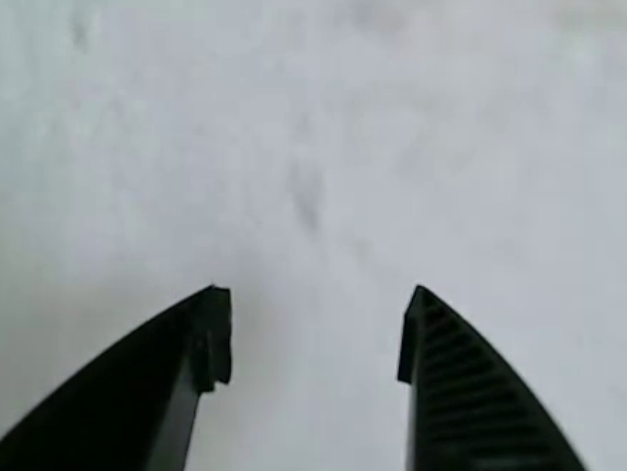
How far does the spot at pixel (462, 421) lie from the point of view of this shot? Reply in plain English.
About 9 cm from the camera.
Distance from camera: which is greater, the spot at pixel (132, 2) or the spot at pixel (10, 356)? Reply in plain English.
Probably the spot at pixel (132, 2).
Quick sanity check: the white table at (234, 88) more than 9.8 cm out from the camera?
Yep
How far does the camera sit from the spot at pixel (240, 249)? Reply in plain English.
19 cm from the camera.
